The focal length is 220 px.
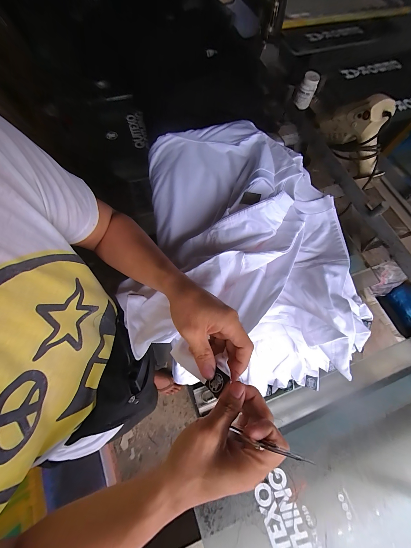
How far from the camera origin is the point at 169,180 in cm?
53.2

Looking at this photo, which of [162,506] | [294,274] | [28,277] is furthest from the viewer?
[294,274]

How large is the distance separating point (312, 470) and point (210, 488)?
1.217 feet

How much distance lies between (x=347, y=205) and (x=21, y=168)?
0.91 m

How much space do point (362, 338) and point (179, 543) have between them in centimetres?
114.3

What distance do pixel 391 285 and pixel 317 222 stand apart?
1.24 m

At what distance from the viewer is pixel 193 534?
89.9cm

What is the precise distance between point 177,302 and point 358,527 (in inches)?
21.28

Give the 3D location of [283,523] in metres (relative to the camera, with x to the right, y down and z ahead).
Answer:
(0.139, 0.448, 0.400)

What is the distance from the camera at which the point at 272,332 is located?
1.423ft

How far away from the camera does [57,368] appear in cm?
30.3

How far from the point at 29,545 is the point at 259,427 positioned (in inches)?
11.52

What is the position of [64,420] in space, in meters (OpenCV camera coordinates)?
(-0.216, 0.226, 0.342)

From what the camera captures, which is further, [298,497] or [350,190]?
[350,190]

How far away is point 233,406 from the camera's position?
22.7 cm

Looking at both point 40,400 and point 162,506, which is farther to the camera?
point 40,400

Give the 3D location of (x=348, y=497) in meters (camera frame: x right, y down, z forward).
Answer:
(0.268, 0.419, 0.418)

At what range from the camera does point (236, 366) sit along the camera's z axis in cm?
25.5

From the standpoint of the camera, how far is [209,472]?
193 millimetres

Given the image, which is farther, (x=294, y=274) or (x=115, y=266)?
(x=294, y=274)

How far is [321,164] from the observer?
2.904 ft

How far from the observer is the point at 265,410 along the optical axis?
23.3cm

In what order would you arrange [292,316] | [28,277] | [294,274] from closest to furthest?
[28,277]
[292,316]
[294,274]
